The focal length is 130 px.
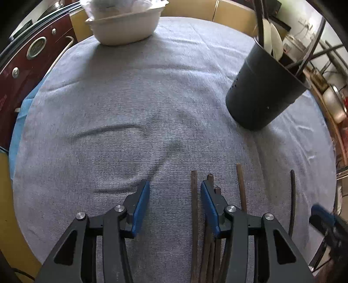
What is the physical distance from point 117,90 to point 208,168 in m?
0.16

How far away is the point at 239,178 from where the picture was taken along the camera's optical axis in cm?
13.5

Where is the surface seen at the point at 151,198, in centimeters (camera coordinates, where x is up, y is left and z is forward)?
(-4.7, 2.1, 12.2)

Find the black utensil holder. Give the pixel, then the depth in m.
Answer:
[261,94], 0.106 m

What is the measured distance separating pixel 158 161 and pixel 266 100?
130mm

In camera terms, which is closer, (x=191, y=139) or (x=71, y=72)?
(x=191, y=139)

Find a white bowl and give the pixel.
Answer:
[126, 26]

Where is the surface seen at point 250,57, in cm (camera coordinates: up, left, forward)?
(9.4, -7.8, 9.5)

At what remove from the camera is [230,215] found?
0.07 m

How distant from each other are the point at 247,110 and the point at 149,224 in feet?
0.53

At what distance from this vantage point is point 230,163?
0.14 meters

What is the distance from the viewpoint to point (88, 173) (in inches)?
4.81

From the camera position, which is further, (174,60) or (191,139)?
(174,60)

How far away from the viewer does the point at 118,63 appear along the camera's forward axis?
183 millimetres

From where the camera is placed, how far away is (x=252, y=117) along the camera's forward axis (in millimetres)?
137

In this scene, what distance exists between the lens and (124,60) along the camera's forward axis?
0.19 metres

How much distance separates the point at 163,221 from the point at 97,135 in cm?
11.9

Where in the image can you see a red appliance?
[26,65]

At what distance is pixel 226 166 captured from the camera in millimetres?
139
